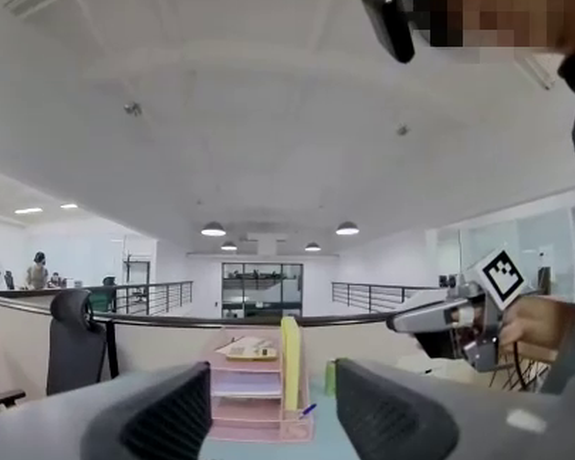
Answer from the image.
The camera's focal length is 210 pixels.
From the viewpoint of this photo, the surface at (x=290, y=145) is 136.2 in away.
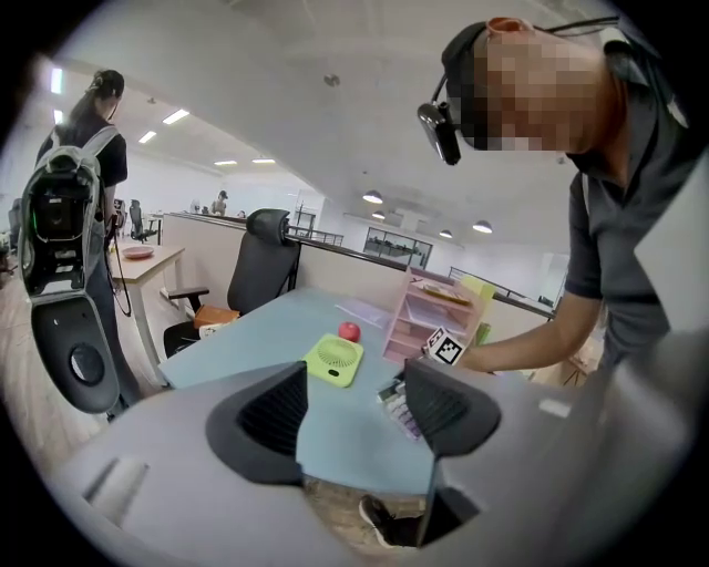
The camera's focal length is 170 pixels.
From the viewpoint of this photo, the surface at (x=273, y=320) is 21.7 in away.
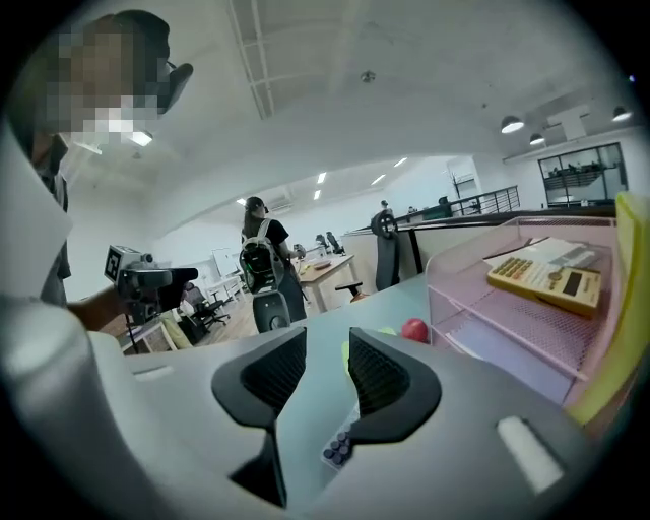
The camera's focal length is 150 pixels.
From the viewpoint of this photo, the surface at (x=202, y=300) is 113.4 in away.
